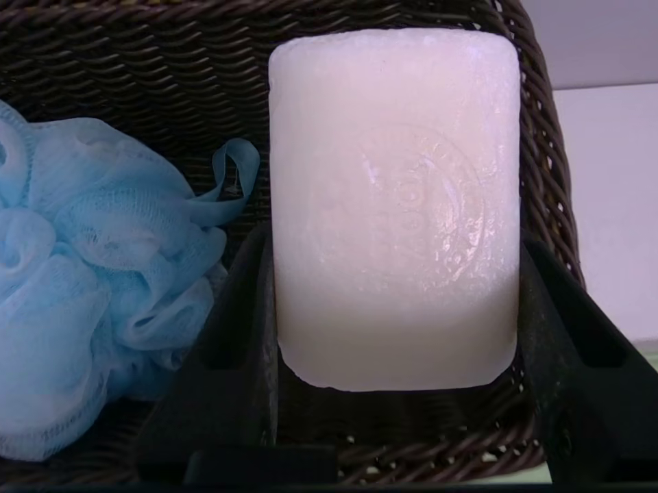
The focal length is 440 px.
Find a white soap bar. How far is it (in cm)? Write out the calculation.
Pixel: (395, 100)
Opposite edges: (394, 30), (397, 390)
Span in the image = √((397 − 394)² + (390 − 30)²) = 360 px
Actual span ≈ 8.6 cm
Depth = focal length × actual span / span in the image = 440 × 8.6 / 360 = 10.5 cm
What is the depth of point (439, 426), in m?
0.160
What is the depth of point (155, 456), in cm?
6.8
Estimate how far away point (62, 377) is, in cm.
14.3
